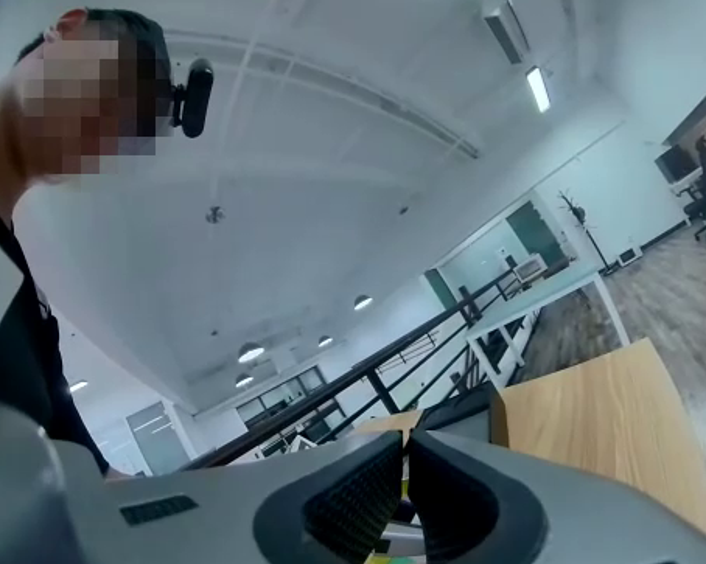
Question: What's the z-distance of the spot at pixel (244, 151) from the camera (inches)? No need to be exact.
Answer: About 97 inches from the camera.

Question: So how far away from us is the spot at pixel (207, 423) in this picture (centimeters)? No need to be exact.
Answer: Roughly 567 centimeters.

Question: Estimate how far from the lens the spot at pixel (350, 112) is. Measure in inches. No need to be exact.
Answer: I'd say 103 inches.

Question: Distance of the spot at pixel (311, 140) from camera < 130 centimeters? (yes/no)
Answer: No

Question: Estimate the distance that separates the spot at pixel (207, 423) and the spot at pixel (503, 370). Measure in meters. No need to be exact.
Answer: Best guess: 7.47 meters.

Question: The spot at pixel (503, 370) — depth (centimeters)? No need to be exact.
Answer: That's 207 centimeters.

